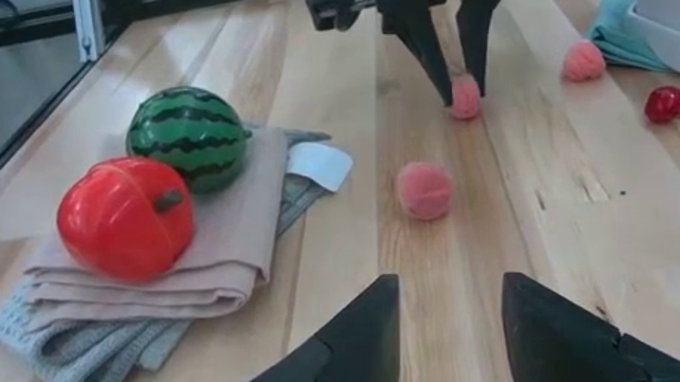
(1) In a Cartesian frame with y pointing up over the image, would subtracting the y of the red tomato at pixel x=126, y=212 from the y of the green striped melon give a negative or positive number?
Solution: Positive.
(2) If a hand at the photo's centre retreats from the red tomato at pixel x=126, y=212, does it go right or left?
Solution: Right.
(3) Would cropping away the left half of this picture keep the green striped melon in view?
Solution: No.
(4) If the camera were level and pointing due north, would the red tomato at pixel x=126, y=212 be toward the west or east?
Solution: West.
